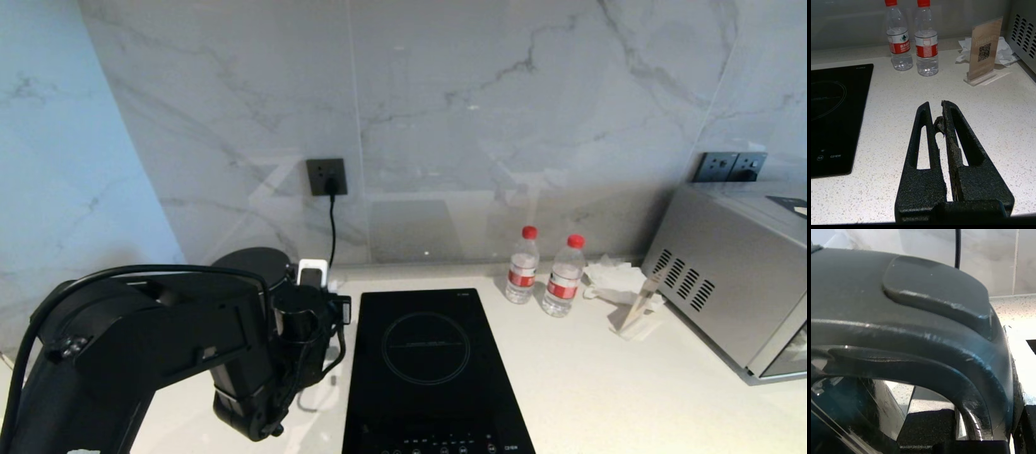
Operator: For the log: distance between the point at [947, 245] and the point at [968, 267], in inches? Roughly is fine.
Robot: 2 inches
Operator: From the camera, how far is the point at [1005, 243], in inches? Roughly is fine.
Robot: 12 inches
Operator: Let me check the distance from the point at [950, 244] to the point at [1001, 253]. I need it in inches. Roughly is fine.
Robot: 3 inches
Operator: How far does the camera sit from the point at [1001, 253], in inches? Roughly is fine.
Robot: 13 inches
Operator: Looking at this photo, what's the depth of the point at [968, 267], in inches? Roughly is fine.
Robot: 14 inches
Operator: Range to the point at [947, 245], in inches? Roughly is fine.
Robot: 13 inches
Operator: dist the point at [1005, 243] to the point at [890, 247], in inches? Roughly is fine.
Robot: 7 inches
Operator: Depth of the point at [1022, 242] from the viewer, in inches? Roughly is fine.
Robot: 12 inches
